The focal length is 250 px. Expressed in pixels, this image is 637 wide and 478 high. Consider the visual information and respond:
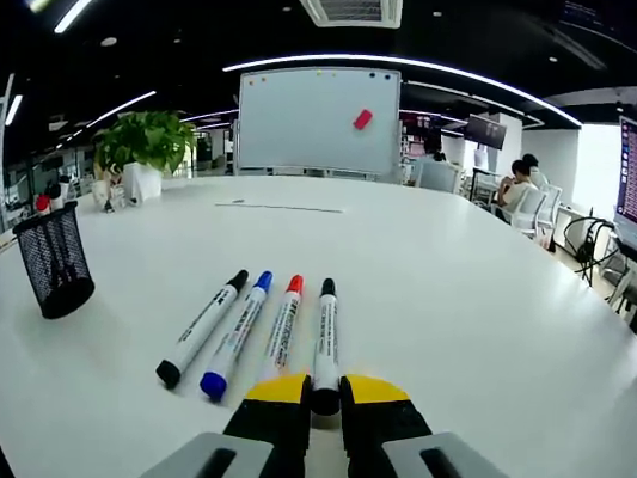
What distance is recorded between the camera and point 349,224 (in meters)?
0.424

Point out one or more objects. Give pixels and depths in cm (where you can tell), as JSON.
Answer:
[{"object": "whiteboard", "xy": [318, 122], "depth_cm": 124.6}, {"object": "pen holder", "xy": [54, 275]}]

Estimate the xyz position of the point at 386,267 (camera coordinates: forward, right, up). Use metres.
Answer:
(0.272, 0.076, -0.031)

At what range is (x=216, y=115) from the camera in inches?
189.81

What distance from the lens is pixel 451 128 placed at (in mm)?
4991

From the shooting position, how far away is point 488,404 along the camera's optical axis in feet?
0.325

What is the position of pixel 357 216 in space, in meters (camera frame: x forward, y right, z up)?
(0.472, 0.074, 0.042)

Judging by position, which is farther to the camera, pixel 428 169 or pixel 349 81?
pixel 428 169

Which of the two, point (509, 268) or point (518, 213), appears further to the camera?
point (518, 213)

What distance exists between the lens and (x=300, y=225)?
1.340ft

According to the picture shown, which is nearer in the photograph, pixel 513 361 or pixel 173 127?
pixel 513 361

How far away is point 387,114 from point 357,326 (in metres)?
1.254

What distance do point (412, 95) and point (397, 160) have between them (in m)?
4.797

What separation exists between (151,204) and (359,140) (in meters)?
1.023

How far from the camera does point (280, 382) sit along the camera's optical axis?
0.093 meters

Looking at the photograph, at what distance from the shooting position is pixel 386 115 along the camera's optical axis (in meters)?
1.157

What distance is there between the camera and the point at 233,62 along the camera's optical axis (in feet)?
10.901

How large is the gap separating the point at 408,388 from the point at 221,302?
14.3 cm
